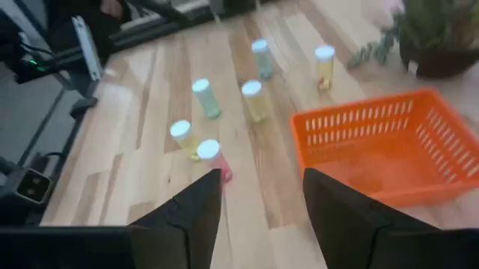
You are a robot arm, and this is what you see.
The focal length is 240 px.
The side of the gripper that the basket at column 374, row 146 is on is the right.
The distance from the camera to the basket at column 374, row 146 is 28.8 centimetres.
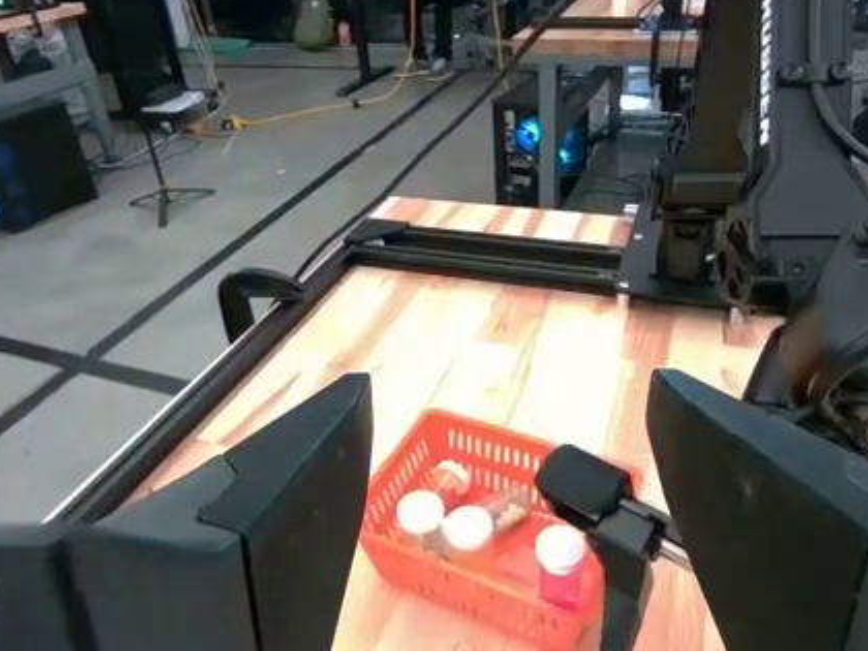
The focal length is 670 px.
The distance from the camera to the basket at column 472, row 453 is 46.1 centimetres.
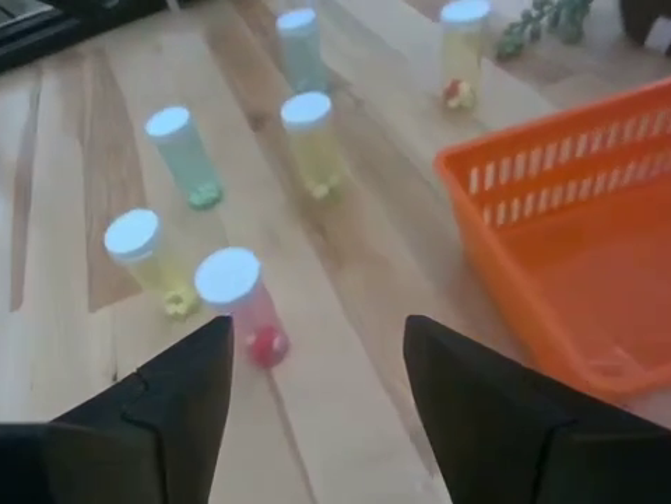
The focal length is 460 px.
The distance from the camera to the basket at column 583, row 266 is 20.6 centimetres.
